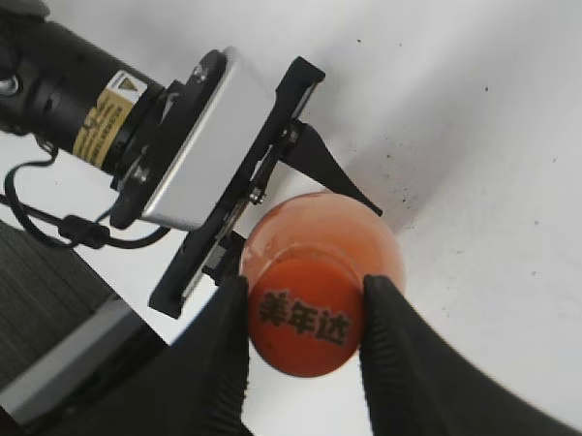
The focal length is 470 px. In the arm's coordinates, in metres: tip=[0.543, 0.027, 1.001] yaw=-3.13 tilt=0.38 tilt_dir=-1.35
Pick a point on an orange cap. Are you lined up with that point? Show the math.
Orange cap: pixel (304, 325)
Where the gripper would land: (307, 314)
Offset right in the picture ≈ 0.000 m
Offset up in the picture ≈ -0.001 m
Picture right, in the arm's axes = (cos(yaw), sin(yaw)) = (cos(-3.13), sin(-3.13)) = (-1.000, -0.012)
Picture up, in the arm's axes = (-sin(yaw), cos(yaw)) = (0.012, -1.000)
Move = offset right * picture right + offset up * picture up = 0.000 * (-1.000, -0.012) + (-0.001) * (0.012, -1.000) = (0.000, 0.001) m
New position = tip + move = (0.543, 0.027) + (0.000, 0.001) = (0.543, 0.028) m
Length of the move = sqrt(0.000^2 + 0.001^2) = 0.001 m
Lined up (within 0.02 m)? 0.001 < 0.02, so yes
